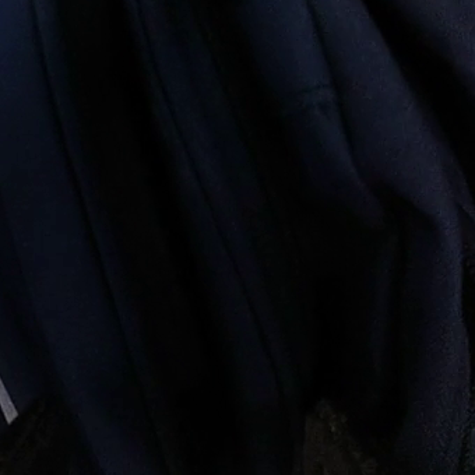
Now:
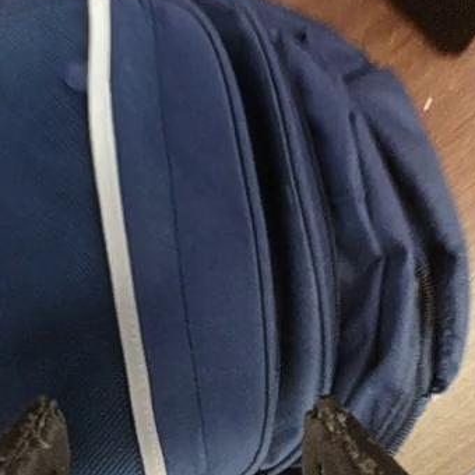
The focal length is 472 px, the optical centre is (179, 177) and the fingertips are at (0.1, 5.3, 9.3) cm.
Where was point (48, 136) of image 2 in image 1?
out of view
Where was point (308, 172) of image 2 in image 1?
[193, 70]
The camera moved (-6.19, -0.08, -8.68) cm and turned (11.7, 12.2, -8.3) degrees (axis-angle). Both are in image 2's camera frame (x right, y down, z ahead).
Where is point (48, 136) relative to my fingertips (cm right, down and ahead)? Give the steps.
Same point in image 1: out of view, so can't triangulate
Depth by eye ≈ 19.3 cm
Right of the camera = (x - centre x) * depth / focal length = (48 - 179) * 19.3 / 472 = -5.4 cm
Down from the camera = (y - centre y) * depth / focal length = (136 - 177) * 19.3 / 472 = -1.7 cm
From the fingertips = (right, down, depth) - fingertips = (-5.4, -1.7, 19.3) - (0.1, 5.3, 9.3) = (-5.5, -7.0, 10.0) cm
Between the fingers? no
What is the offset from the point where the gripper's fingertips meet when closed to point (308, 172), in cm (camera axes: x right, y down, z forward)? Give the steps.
Same point in image 1: (193, 70)
Lens distortion: small
Without the rotation = (193, 70) rotated by (-11.7, -12.2, 8.3) degrees = (101, 163)
Parallax in x = 101 - 308 = -207 px
Pixels from centre = 101 - 179 = -78 px
Depth = (focal length * move right - pixels from centre * move ahead) / parallax = (472 * (-6.19) - (-78) * (-8.68)) / (-207) = (-2921.68 - 677.04) / (-207) = -3598.72 / (-207) = 17.4 cm
Right of the camera = (x - centre x) * depth / focal length = (308 - 179) * 17.4 / 472 = 4.8 cm
Down from the camera = (y - centre y) * depth / focal length = (172 - 177) * 17.4 / 472 = -0.2 cm
From the fingertips = (right, down, depth) - fingertips = (4.8, -0.2, 17.4) - (0.1, 5.3, 9.3) = (4.7, -5.5, 8.1) cm
Between the fingers? no
